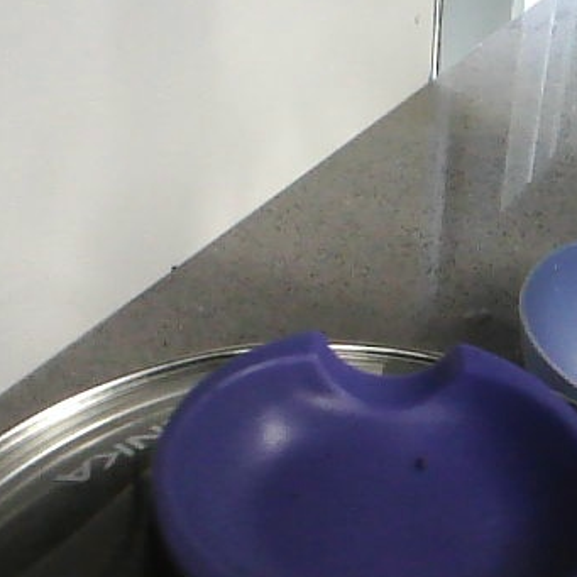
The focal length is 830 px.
the violet-blue notched lid at (384, 520) in-plane gripper correction	left 0.1 inches, up 0.1 inches
